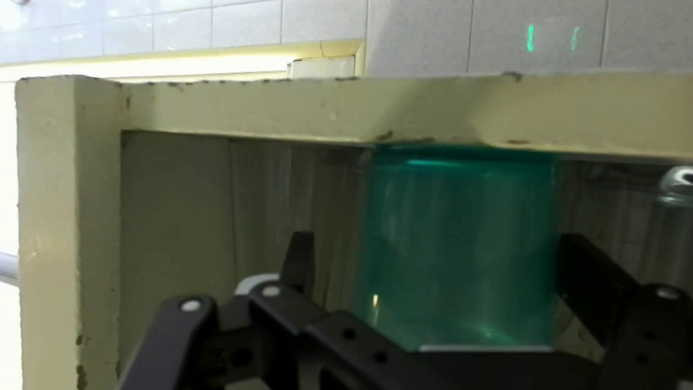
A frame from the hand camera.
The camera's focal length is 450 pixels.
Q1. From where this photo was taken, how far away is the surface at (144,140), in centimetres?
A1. Its depth is about 22.1 centimetres.

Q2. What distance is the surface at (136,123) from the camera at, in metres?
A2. It's roughly 0.202 metres from the lens.

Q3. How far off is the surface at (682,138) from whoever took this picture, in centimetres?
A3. Roughly 11.0 centimetres from the viewpoint.

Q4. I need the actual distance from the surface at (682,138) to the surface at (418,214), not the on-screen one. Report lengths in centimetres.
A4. ~7.6 centimetres

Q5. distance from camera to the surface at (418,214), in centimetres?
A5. Maybe 15.5 centimetres.

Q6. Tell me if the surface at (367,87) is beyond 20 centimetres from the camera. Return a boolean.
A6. false

